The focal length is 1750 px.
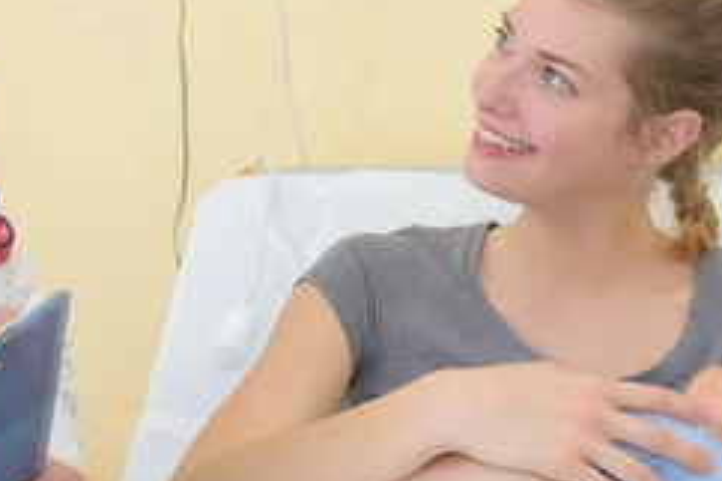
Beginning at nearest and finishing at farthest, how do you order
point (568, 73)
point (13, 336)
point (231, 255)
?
point (13, 336) → point (568, 73) → point (231, 255)

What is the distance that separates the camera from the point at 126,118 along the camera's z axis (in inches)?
97.5

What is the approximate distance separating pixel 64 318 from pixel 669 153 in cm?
64

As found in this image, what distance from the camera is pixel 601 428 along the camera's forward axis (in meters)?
1.50

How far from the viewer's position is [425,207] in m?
2.06

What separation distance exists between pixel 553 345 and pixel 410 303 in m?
0.15

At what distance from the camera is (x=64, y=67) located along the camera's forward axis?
2486mm

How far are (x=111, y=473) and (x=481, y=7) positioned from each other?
0.86m

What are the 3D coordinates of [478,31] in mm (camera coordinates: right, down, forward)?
(157, -278, 2331)

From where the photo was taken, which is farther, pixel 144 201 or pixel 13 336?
pixel 144 201

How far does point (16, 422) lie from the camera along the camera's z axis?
1.44 metres

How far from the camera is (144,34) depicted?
2450mm

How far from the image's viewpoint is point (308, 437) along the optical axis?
5.19 feet

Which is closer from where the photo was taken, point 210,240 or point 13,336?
point 13,336

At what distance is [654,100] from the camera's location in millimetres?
1707

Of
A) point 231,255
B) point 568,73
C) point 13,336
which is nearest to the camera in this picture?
point 13,336

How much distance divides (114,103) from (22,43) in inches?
6.5

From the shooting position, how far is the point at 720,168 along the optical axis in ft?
6.89

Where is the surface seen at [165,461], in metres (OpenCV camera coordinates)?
(-0.22, 0.25, 1.96)

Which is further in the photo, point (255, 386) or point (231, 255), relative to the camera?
point (231, 255)

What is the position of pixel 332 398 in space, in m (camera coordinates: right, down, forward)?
(-0.03, 0.15, 1.73)

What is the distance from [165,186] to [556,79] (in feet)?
3.02

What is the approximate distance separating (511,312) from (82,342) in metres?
0.95
